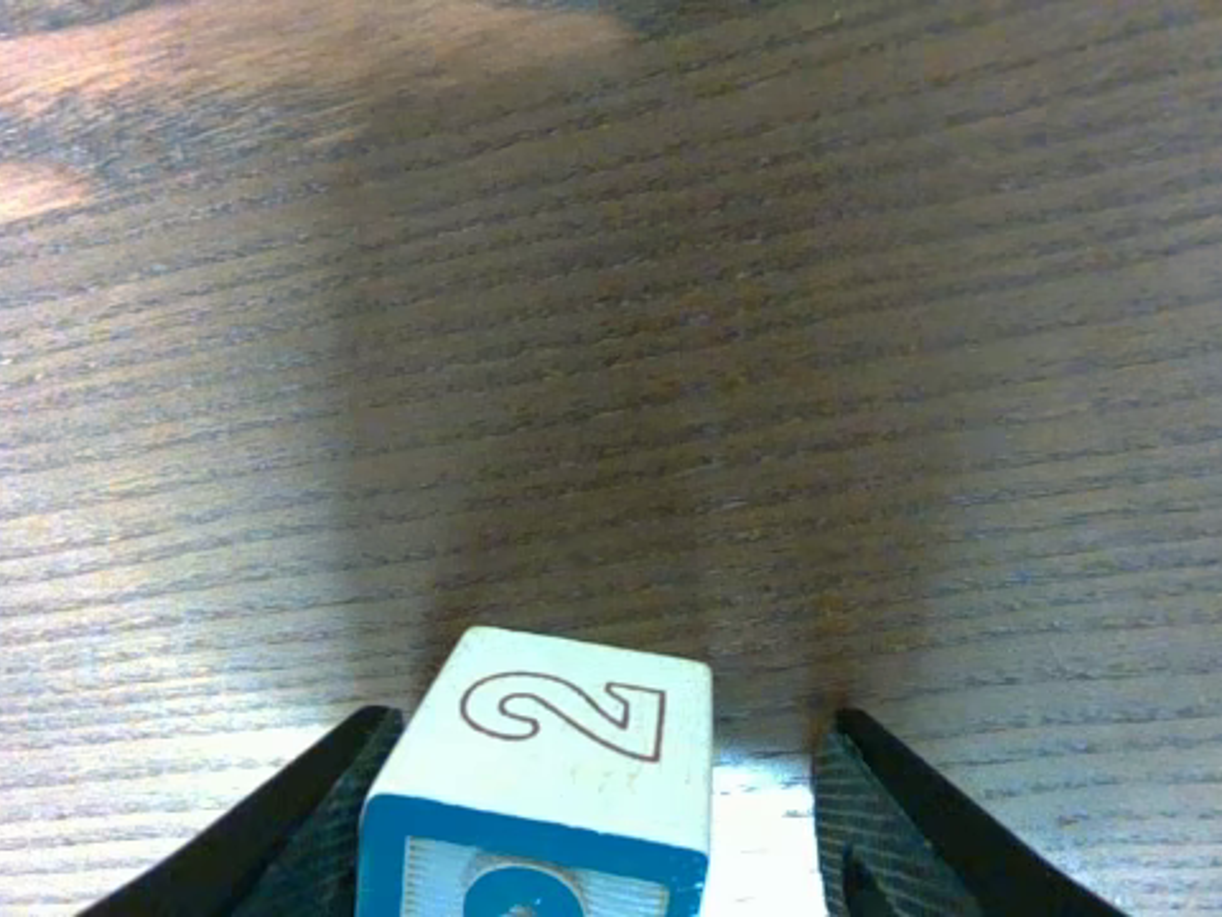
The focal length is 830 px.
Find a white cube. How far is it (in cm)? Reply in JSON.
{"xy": [538, 803], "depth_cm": 6.9}
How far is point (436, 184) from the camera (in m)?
0.086
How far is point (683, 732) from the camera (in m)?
0.081
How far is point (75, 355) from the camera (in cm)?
9.6
